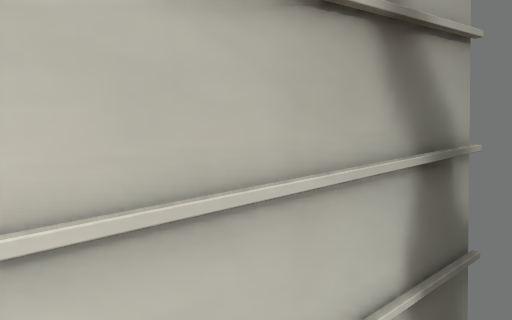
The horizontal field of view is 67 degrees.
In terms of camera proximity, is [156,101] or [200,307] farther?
[200,307]

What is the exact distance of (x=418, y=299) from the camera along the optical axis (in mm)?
536

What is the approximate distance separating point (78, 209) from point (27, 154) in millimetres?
47

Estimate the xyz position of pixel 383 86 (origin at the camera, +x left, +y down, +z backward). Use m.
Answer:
(-0.161, -0.093, -0.489)

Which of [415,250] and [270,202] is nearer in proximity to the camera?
[270,202]

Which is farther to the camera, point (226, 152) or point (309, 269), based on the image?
point (309, 269)

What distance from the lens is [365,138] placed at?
46.9 centimetres

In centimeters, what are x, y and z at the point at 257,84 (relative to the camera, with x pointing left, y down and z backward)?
(-0.1, -6.9, -35.3)

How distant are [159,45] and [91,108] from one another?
0.070 metres

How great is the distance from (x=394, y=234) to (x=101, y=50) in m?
0.431

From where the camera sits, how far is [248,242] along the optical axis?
1.165 ft

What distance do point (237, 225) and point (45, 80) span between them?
189mm

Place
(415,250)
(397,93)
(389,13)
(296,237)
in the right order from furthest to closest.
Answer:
(415,250) → (397,93) → (389,13) → (296,237)

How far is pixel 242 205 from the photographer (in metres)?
0.323

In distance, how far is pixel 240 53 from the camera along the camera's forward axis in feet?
1.110

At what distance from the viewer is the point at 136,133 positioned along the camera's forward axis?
28.0 cm

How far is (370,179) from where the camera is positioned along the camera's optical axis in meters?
0.480

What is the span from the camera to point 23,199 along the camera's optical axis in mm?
235

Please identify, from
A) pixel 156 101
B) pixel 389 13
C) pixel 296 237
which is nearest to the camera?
pixel 156 101

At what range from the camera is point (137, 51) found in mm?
278

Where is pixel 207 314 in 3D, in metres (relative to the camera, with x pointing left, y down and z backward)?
(0.041, 0.131, -0.329)

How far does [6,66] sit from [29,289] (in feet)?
0.446

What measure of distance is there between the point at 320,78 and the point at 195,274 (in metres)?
0.234
